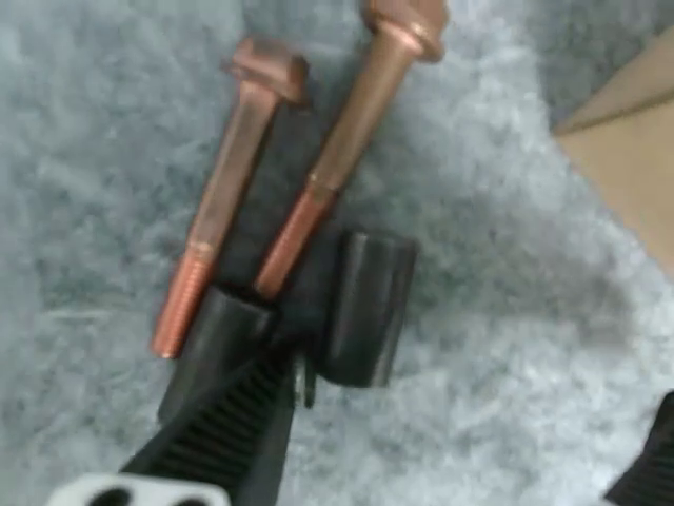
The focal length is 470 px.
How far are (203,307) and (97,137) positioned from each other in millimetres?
46

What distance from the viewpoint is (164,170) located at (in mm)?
110

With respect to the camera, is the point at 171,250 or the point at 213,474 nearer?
the point at 213,474

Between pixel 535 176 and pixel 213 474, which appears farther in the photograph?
pixel 535 176

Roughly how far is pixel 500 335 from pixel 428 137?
0.165 ft

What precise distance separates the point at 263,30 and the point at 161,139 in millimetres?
34

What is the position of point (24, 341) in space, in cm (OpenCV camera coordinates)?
(-7.7, 2.1, 11.3)

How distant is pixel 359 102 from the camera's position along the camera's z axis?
3.95 inches

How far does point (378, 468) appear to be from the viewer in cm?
11.7

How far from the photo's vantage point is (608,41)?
109 millimetres

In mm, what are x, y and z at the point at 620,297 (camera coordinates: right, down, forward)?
(65, 11, 114)

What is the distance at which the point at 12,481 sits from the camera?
0.117m

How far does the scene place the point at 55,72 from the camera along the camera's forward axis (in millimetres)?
107

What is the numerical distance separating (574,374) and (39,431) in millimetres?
131

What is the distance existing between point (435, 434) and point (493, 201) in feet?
0.190

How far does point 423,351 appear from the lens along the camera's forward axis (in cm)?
11.5

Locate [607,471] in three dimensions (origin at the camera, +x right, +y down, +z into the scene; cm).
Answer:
(6.4, 5.4, 11.8)

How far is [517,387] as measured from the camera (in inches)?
4.55

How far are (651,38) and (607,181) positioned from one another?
1.44 inches

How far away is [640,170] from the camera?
9.0 centimetres
